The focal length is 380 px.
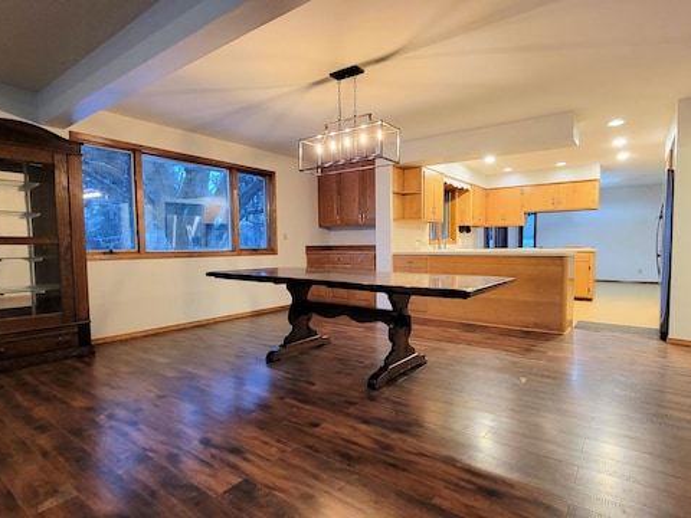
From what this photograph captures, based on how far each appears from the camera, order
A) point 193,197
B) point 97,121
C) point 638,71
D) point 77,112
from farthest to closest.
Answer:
1. point 193,197
2. point 97,121
3. point 77,112
4. point 638,71

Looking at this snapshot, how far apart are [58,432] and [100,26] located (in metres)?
2.34

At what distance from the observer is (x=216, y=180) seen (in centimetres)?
510

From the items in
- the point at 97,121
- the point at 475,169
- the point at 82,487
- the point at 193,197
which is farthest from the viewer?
the point at 475,169

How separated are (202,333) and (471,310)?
122 inches

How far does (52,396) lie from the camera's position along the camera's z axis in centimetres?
264

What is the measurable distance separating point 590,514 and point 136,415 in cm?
231

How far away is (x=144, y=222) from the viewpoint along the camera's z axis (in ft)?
14.4

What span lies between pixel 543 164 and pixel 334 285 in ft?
16.6

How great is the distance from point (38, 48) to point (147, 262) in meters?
2.18

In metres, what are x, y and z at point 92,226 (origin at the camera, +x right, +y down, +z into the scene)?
(-2.51, -0.33, 4.07)

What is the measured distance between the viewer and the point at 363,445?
1.83 metres

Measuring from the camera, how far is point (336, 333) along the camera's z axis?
13.6ft

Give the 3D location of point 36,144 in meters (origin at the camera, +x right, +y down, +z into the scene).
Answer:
(-2.48, -0.93, 3.33)

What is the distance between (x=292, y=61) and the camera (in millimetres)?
2743

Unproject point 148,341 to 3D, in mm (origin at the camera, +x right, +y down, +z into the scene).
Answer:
(-1964, 838, 4047)

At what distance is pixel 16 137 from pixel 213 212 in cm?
208

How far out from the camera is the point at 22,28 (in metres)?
2.50

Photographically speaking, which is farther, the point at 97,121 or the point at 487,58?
the point at 97,121

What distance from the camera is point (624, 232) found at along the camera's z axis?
835 centimetres

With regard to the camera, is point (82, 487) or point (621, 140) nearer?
point (82, 487)

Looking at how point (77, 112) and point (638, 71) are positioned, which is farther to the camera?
point (77, 112)

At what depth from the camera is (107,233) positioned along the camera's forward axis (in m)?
4.16
